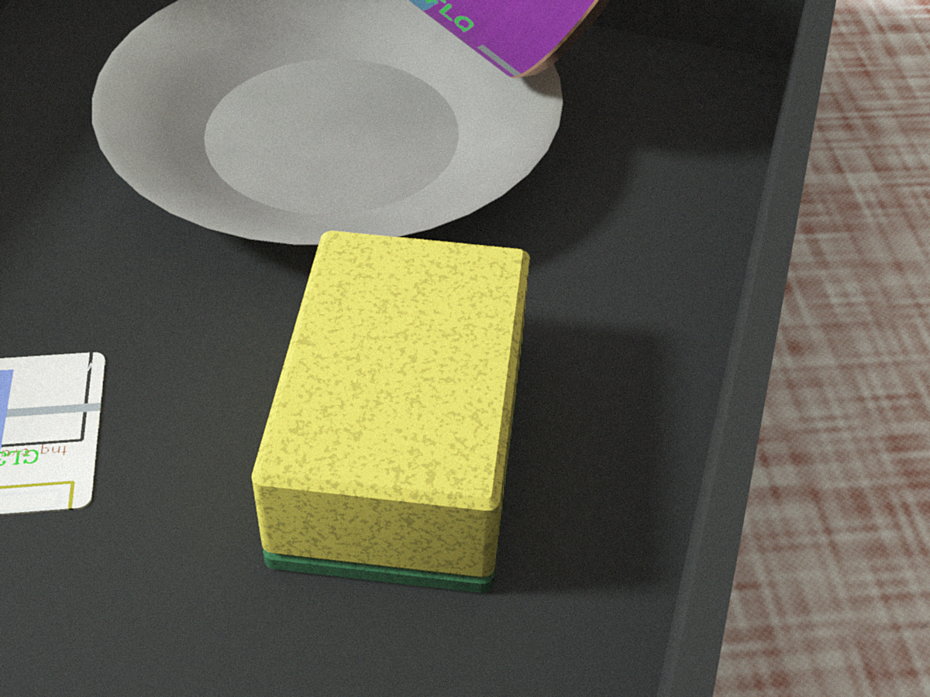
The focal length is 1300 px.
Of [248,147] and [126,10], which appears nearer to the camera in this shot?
[248,147]

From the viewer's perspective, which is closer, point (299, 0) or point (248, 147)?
point (248, 147)

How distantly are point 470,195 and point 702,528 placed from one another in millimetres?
168

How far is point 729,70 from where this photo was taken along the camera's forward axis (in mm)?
470

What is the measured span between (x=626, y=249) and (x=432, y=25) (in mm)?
119

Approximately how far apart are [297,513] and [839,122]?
0.848 ft

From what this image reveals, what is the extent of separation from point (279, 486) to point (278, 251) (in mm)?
122

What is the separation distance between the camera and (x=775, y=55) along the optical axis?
0.474 metres

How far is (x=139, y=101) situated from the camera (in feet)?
1.384

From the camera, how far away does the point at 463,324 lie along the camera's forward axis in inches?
12.86

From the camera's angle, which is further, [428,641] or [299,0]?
[299,0]

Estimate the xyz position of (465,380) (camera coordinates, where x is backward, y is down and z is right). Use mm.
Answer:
(-314, 8, 0)

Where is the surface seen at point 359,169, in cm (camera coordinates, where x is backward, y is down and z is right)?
(-41.9, -5.8, -3.4)

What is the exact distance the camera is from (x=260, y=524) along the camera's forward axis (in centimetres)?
30.5

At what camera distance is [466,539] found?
11.76 inches

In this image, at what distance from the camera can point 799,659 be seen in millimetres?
309

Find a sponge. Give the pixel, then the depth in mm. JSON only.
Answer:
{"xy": [395, 413], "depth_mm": 306}

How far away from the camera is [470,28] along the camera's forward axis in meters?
0.398
